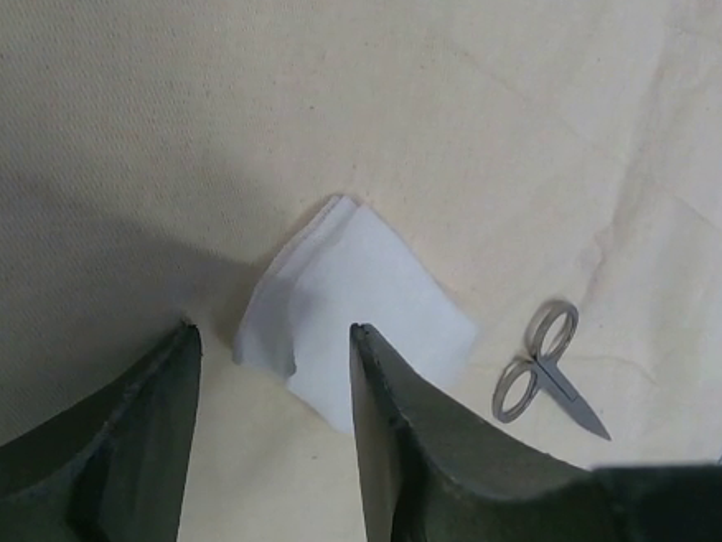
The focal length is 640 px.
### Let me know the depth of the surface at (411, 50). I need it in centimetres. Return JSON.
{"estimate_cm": 15.1}

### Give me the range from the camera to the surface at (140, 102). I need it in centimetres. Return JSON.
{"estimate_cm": 11.4}

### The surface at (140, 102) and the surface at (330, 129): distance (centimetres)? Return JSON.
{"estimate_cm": 4.6}

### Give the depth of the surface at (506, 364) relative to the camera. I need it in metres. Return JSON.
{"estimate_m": 0.249}

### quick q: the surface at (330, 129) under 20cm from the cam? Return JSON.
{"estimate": true}

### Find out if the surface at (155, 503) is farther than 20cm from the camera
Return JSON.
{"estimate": false}

